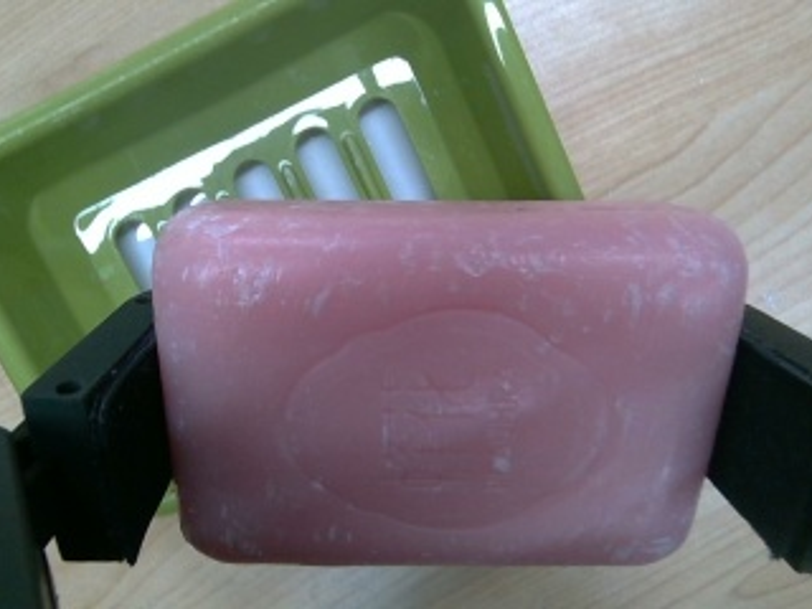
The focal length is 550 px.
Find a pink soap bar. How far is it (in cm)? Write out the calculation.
Pixel: (447, 361)
Edge pixels: (163, 383), (724, 383)
Size in the image = 724 - 163 = 561 px
Actual size ~ 6.8 cm
Distance = focal length * actual size / size in the image = 550 * 6.8 / 561 = 6.7 cm
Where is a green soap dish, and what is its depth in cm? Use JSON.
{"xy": [275, 74], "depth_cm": 12.9}
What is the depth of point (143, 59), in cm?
11.2
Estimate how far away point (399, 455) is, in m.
0.068
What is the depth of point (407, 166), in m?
0.136
